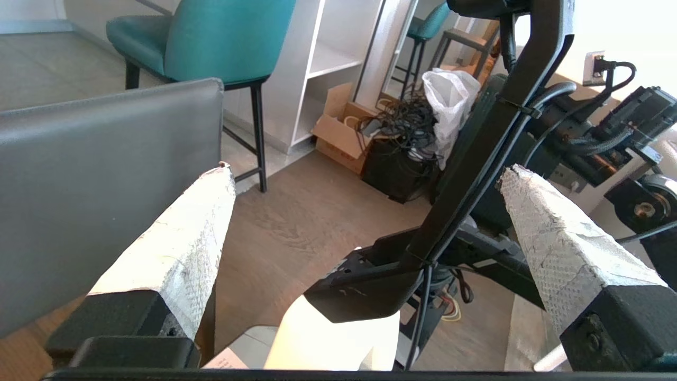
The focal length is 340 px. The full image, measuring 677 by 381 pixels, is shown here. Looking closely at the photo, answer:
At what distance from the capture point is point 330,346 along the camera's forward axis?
1.098 feet

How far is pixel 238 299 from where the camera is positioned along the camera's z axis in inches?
43.73

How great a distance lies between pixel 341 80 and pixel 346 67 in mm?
78

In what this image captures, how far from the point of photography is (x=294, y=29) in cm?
142.5

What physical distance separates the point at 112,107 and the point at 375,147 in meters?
1.427

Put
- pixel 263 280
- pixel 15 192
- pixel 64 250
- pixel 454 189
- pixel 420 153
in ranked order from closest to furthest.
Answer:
pixel 454 189 → pixel 15 192 → pixel 64 250 → pixel 263 280 → pixel 420 153

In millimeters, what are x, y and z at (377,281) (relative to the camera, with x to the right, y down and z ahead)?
(31, 68, 273)

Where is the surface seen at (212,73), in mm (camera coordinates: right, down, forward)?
(-355, -344, 967)

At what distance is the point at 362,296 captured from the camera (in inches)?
11.41

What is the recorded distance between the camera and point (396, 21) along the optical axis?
5.852 ft

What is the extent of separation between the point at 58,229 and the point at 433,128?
1.596m

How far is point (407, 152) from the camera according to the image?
1.614 meters

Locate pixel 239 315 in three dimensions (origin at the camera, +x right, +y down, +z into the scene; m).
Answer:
(-0.308, 0.374, 1.070)

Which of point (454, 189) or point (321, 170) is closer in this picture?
point (454, 189)

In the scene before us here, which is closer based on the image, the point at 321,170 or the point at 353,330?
the point at 353,330

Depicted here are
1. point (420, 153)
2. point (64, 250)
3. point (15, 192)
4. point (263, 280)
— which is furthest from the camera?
point (420, 153)

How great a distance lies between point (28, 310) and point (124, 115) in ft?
0.823

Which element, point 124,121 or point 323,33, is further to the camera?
point 323,33

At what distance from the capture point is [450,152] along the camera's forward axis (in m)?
1.706

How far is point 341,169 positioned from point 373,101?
48.4cm

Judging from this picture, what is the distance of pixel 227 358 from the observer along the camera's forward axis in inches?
28.35

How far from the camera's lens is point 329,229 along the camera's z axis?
147.7 cm

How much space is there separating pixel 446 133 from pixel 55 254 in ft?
5.170
